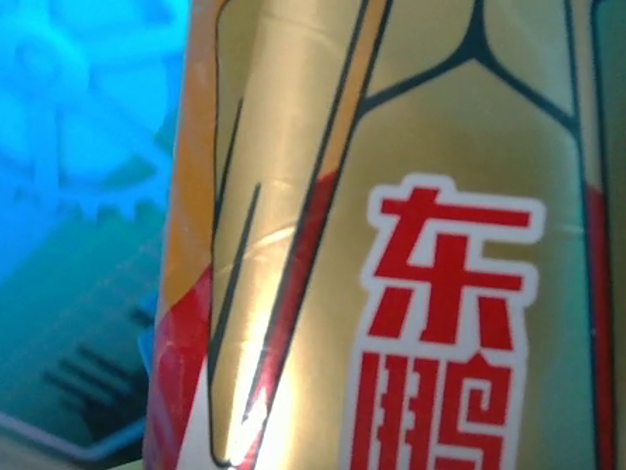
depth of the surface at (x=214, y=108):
6.9 cm
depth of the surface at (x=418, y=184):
6.1 cm
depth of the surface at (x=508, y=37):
6.2 cm
